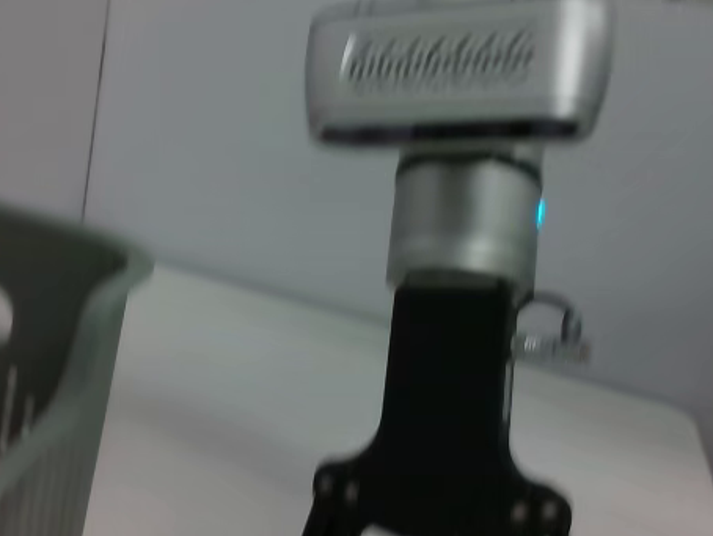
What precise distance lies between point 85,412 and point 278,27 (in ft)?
1.938

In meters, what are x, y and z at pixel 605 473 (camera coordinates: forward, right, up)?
(0.684, 0.172, -0.143)

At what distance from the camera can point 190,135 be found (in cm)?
88.7

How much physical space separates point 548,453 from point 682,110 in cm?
30.0

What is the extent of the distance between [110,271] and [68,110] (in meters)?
0.575

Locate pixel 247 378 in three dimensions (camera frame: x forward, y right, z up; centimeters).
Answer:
(70.6, -8.1, -8.2)

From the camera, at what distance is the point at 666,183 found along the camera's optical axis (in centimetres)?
80.1

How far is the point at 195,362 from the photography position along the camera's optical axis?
0.714m

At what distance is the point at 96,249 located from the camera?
373mm

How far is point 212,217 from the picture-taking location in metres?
0.901

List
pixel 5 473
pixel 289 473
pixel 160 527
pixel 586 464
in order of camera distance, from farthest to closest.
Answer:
pixel 586 464 > pixel 289 473 > pixel 160 527 > pixel 5 473

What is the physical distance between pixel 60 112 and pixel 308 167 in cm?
24.6

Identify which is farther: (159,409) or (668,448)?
(668,448)

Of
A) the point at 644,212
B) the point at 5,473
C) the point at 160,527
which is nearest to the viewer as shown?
the point at 5,473

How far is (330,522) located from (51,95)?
2.157ft

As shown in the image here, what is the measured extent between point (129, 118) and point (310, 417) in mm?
382

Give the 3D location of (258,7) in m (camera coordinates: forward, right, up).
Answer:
(0.845, -0.087, 0.232)

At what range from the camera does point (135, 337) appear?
2.411ft

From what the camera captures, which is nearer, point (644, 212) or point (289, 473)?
point (289, 473)

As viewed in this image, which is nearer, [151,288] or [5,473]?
[5,473]

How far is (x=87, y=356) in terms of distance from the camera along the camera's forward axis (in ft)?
0.996

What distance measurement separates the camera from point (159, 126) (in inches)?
35.12

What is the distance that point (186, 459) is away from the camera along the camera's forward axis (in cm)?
58.1
